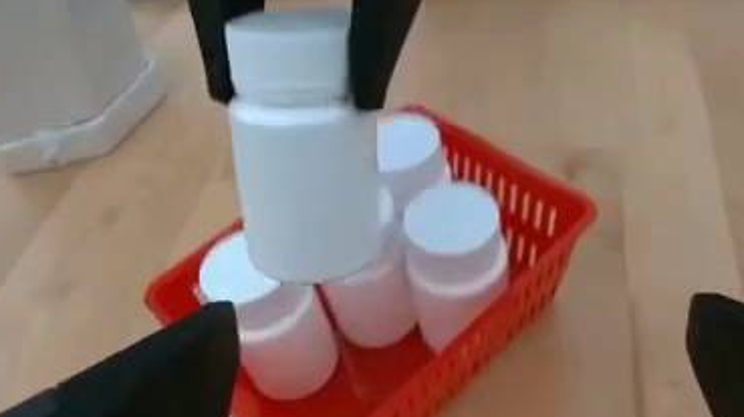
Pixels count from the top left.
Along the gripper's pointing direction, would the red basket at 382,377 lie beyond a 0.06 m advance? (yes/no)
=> Yes.
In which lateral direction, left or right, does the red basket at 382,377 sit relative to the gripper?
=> left
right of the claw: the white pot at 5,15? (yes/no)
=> No.
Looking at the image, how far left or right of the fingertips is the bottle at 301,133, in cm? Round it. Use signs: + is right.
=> -3
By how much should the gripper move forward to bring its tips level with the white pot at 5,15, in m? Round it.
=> 0.27
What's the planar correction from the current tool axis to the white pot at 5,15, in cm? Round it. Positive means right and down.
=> [-22, -3]
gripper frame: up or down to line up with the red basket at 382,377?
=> down
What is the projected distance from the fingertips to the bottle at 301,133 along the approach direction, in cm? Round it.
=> 6
